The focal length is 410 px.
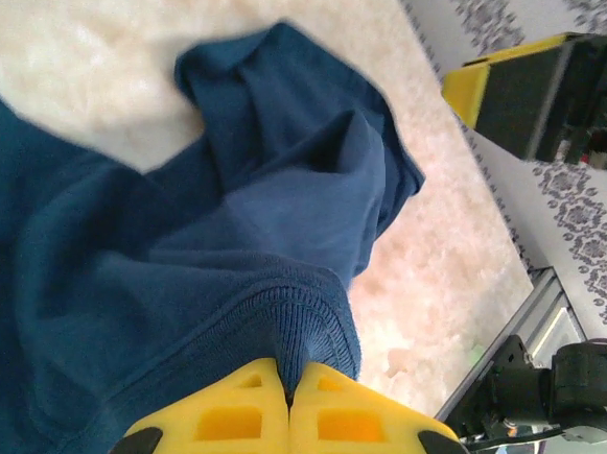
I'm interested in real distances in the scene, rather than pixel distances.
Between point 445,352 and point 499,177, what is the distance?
0.391 metres

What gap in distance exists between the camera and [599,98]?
208 mm

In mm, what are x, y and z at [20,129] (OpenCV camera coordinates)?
(-178, -61, 251)

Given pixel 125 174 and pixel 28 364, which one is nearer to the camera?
pixel 28 364

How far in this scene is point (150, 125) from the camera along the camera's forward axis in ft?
1.081

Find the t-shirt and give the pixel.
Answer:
[168, 254]

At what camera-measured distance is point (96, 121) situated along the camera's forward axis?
0.991ft

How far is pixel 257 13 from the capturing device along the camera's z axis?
1.473ft

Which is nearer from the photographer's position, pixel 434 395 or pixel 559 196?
pixel 434 395

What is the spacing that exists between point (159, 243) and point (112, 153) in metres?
0.086

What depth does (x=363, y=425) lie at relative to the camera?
0.071 m

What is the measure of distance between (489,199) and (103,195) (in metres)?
0.574

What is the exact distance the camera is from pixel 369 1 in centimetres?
60.5

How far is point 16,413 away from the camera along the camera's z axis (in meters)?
0.199

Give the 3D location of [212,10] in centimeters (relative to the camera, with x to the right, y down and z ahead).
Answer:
(-9.1, -21.6, 40.9)

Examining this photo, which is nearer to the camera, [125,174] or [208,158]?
[125,174]

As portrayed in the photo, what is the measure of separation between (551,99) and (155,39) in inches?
12.19

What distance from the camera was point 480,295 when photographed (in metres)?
0.554
